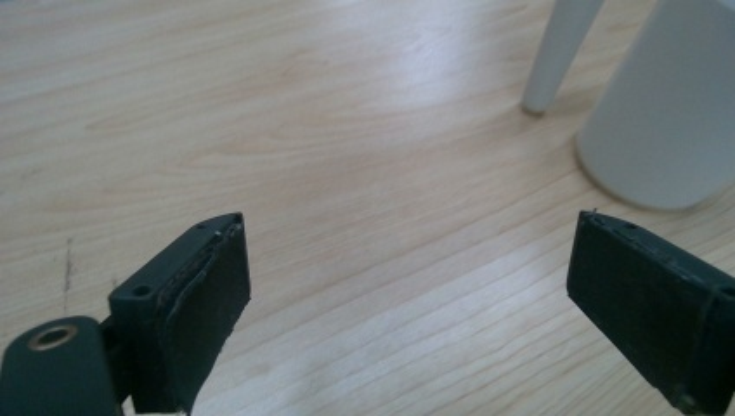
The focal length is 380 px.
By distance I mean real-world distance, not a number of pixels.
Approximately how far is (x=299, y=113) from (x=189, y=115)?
6.8 cm

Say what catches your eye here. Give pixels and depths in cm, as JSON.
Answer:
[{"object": "cup", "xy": [666, 111], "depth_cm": 15.3}]

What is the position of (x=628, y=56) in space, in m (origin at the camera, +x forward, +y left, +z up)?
(0.168, -0.118, 0.069)

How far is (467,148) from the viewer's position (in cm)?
21.7

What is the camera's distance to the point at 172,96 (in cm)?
24.3

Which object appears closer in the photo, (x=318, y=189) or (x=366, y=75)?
(x=318, y=189)

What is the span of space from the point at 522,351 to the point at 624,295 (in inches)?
3.60

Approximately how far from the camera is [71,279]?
17.6cm

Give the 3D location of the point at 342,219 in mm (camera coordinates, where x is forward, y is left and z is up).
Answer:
(192, 13, -6)

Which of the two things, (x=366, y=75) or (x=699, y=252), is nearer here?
(x=699, y=252)

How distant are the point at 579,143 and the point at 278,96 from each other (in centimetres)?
18.2

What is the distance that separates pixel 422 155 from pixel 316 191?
0.064 meters

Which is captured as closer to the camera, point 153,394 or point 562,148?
point 153,394

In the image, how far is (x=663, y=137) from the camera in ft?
0.524

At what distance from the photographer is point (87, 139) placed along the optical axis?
224 millimetres

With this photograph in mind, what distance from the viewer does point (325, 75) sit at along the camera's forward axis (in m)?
0.253

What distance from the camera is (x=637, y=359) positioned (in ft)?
0.244

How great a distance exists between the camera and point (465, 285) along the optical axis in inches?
6.80
